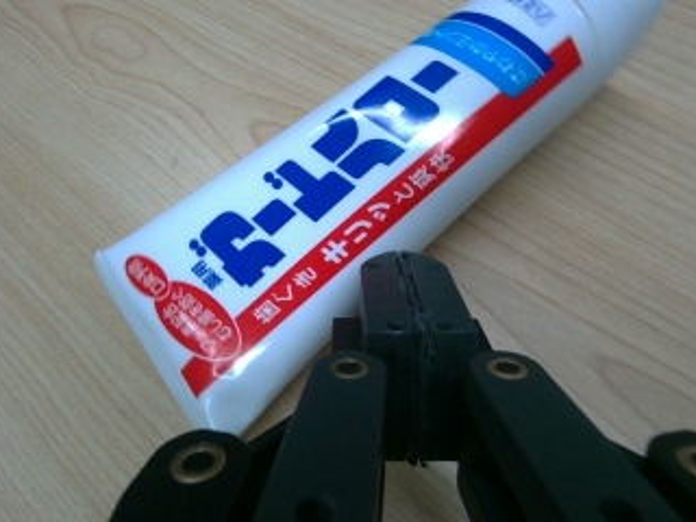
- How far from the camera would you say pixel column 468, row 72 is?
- Depth: 11.3 centimeters.
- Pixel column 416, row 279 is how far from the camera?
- Roughly 8.7 centimeters.
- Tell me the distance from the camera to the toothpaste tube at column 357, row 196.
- 10.9 centimeters.
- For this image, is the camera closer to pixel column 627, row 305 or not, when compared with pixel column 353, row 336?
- no
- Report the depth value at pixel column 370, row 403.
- 6.2 centimeters from the camera.
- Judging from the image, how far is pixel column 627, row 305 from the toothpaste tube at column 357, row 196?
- About 7.3 centimeters.
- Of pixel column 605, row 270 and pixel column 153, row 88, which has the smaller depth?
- Pixel column 605, row 270, by the look of it.
